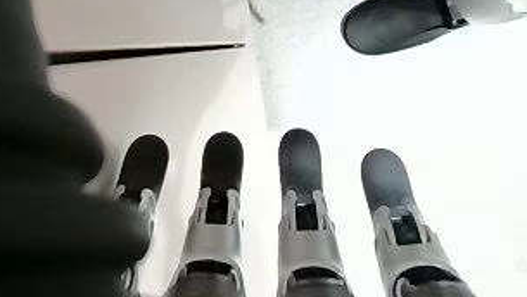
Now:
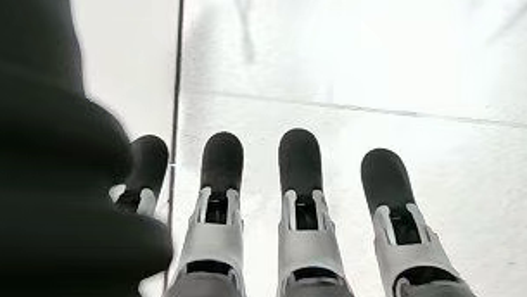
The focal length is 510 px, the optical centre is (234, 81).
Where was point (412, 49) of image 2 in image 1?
[504, 211]
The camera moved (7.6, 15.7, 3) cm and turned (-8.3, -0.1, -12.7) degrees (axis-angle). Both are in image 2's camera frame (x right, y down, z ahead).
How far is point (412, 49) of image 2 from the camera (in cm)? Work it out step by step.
Match in image 1: (504, 211)
Lens distortion: small
Corrected for the turn = (504, 211) rotated by (8.3, 0.1, 12.7) degrees = (470, 189)
Disparity in y = 189 - 49 = 140 px
Pixels from centre = 189 - 81 = 108 px
Depth = (focal length × move down - pixels from centre × move ahead) / disparity = (510 × 15.7 - 108 × 3) / 140 = (8007 - 324) / 140 = 7683 / 140 = 54.9 cm
